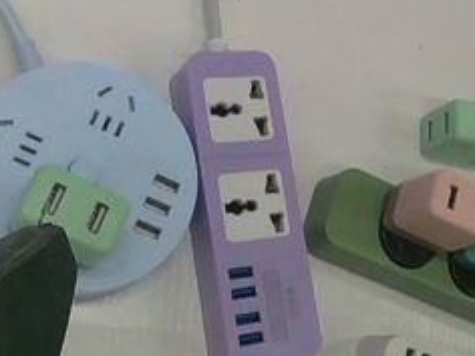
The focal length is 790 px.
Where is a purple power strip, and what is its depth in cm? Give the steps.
Location: (246, 208)
Endpoints: (193, 217), (297, 201)
Span in pixels = √((297 - 193)² + (217 - 201)²) = 105 px
Real span ≈ 5.2 cm
Distance from the camera = focal length × real span / span in pixels = 790 × 5.2 / 105 = 39.1 cm
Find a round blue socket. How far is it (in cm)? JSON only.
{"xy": [113, 123], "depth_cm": 36.9}
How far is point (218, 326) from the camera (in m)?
0.374
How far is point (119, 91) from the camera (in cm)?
37.4
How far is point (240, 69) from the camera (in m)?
0.401
